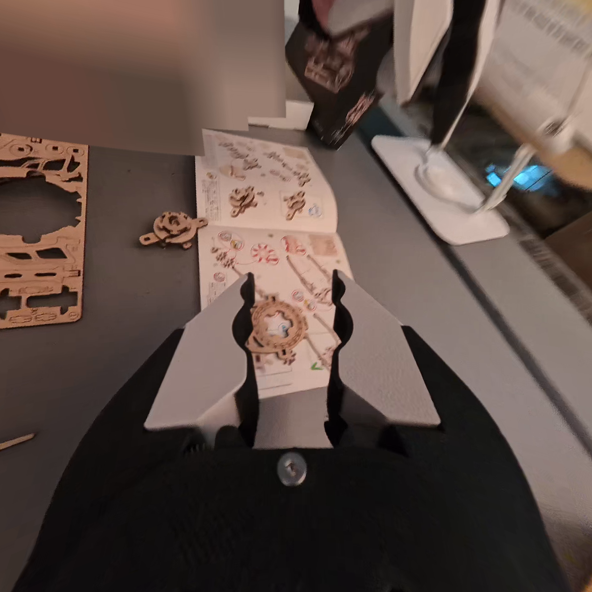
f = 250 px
What's the z-distance of the spot at pixel column 519, row 58 from the camera? Approximately 233 mm.
What depth would a depth sensor at the camera report for the spot at pixel column 320, row 147? Approximately 348 mm.
Estimate how far from the lens the spot at pixel column 44, row 288 is. Approximately 156 mm.
What depth does the camera see the spot at pixel column 266, row 214 at? Approximately 243 mm.
Does the camera see the spot at pixel column 354, row 477 from a shorter distance than the spot at pixel column 446, row 215? Yes.
